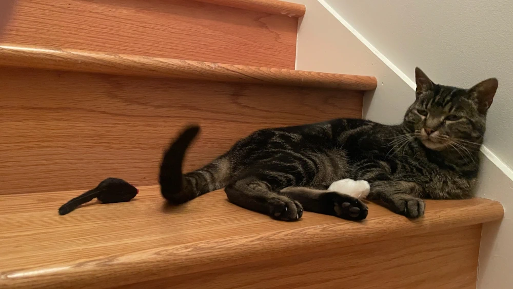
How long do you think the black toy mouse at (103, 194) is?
0.092 m

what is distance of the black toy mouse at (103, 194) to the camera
0.494 m

